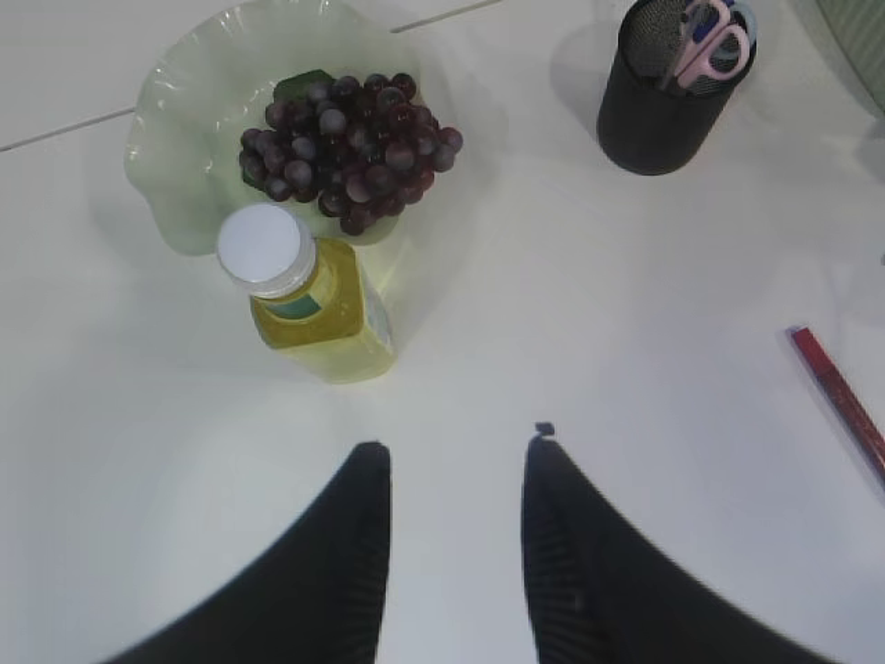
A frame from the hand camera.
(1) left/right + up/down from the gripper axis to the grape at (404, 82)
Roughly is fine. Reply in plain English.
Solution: I'd say 3 centimetres left and 5 centimetres up.
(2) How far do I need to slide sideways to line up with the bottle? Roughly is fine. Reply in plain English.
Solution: Close to 7 centimetres left.
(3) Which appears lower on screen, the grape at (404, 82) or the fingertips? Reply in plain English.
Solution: In the image, the fingertips appear lower than the grape at (404, 82).
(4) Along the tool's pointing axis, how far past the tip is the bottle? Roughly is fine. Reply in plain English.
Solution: About 23 centimetres, forward only.
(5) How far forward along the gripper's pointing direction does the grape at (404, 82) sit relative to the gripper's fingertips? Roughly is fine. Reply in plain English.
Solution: 39 centimetres forward.
